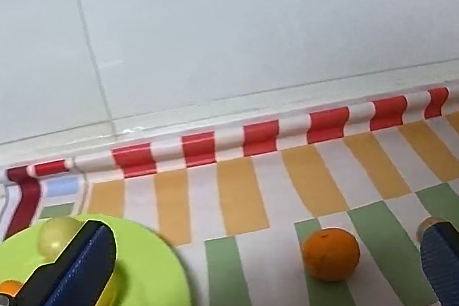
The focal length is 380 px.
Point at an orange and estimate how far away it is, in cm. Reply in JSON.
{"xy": [329, 251], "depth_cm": 25.2}
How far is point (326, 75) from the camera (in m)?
0.414
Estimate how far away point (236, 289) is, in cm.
26.5
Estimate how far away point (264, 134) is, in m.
0.397
